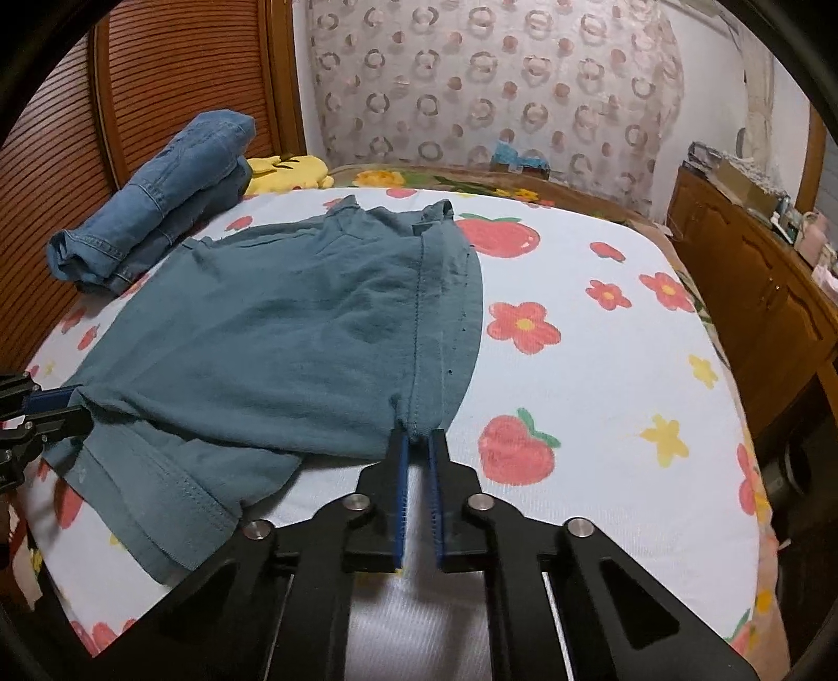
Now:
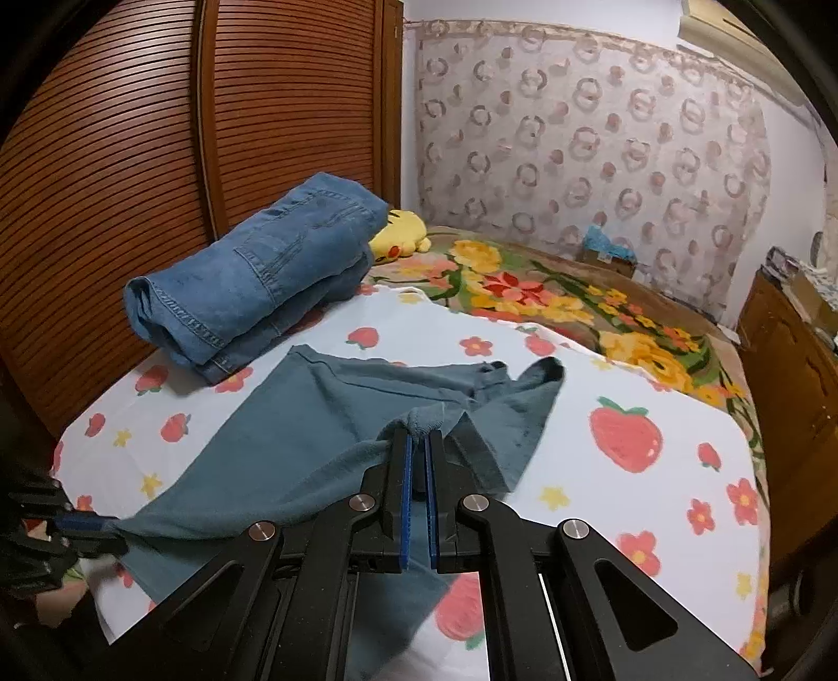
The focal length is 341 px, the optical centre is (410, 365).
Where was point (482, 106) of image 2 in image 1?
[376, 49]
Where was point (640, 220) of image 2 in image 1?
[548, 130]
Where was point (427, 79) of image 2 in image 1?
[319, 35]
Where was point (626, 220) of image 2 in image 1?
[534, 132]
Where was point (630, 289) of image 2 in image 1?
[541, 188]
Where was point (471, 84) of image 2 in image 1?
[362, 31]
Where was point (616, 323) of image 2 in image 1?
hidden
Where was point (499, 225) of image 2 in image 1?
[407, 158]
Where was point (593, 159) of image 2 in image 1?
[493, 80]
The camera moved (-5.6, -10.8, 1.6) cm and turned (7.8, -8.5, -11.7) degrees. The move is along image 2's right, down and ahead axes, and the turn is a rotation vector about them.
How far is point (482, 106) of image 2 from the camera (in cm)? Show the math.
Same point in image 1: (376, 49)
Lens distortion: too large to triangulate
Depth by eye: about 149.5 cm
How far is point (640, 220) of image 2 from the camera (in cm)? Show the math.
Same point in image 1: (548, 130)
Lens distortion: too large to triangulate
Depth by eye: about 139.5 cm
